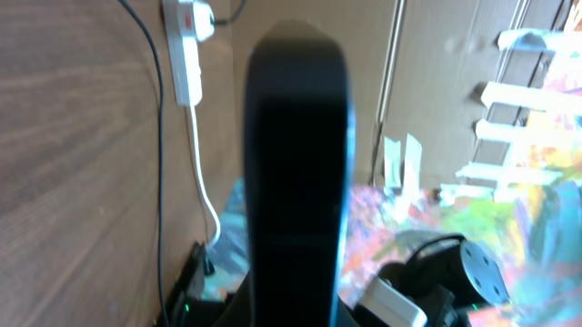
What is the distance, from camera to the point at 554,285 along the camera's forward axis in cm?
116.2

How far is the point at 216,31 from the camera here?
0.660 metres

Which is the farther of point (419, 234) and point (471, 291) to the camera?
point (419, 234)

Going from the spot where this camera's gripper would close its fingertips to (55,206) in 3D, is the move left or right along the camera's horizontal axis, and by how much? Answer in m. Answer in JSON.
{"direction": "left", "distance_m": 0.200}

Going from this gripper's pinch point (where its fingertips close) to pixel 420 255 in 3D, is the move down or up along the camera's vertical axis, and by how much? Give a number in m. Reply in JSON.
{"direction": "down", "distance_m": 0.061}

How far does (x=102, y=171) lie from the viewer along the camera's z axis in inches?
11.96

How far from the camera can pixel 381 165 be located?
96.5 centimetres

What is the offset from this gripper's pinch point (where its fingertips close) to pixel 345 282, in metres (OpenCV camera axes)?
(0.222, 0.457, 1.127)

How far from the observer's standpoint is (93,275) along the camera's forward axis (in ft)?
0.978

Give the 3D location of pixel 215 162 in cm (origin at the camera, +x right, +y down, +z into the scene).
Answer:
(-18.2, -0.4, 70.1)

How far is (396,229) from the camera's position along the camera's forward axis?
3.559 feet

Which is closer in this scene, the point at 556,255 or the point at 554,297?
the point at 556,255

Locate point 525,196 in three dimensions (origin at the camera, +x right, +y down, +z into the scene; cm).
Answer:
(79.7, 11.2, 99.8)

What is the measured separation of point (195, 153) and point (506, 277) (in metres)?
1.294

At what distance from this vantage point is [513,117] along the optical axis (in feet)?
2.865

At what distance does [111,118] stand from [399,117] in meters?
0.780

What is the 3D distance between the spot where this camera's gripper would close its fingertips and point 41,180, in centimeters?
24.2

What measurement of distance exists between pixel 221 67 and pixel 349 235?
748 millimetres

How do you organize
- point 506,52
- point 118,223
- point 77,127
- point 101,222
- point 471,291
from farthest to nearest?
point 506,52 → point 118,223 → point 101,222 → point 77,127 → point 471,291

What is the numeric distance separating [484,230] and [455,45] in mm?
677

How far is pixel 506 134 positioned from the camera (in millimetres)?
900

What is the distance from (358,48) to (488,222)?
783mm

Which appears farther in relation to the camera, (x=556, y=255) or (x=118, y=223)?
(x=556, y=255)

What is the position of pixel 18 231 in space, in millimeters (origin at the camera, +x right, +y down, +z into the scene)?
(-202, 50, 217)

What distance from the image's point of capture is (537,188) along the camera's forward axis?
0.983m

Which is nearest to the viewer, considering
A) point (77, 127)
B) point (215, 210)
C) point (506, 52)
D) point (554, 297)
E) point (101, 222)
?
point (77, 127)

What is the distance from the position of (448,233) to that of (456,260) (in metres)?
0.949
